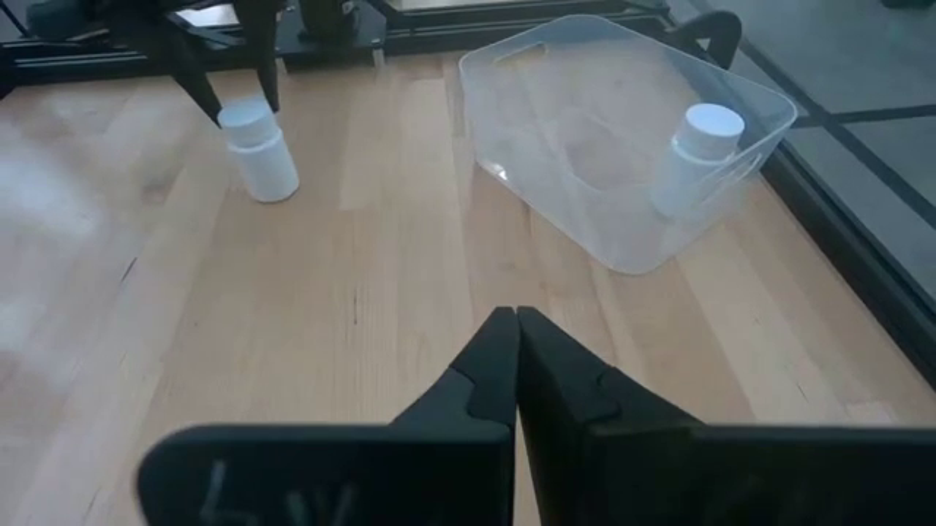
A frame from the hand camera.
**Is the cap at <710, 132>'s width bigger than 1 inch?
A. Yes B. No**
A

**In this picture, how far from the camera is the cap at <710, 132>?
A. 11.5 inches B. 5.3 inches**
A

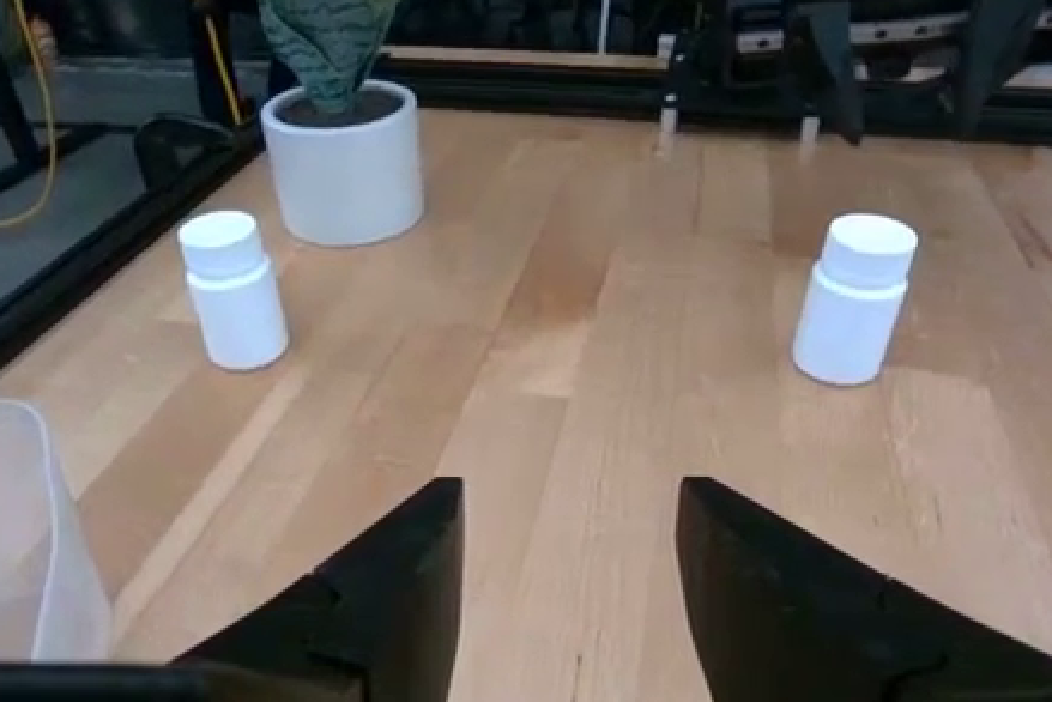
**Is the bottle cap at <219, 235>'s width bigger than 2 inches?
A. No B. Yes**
A

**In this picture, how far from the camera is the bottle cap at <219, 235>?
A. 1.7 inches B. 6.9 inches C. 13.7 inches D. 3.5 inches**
C

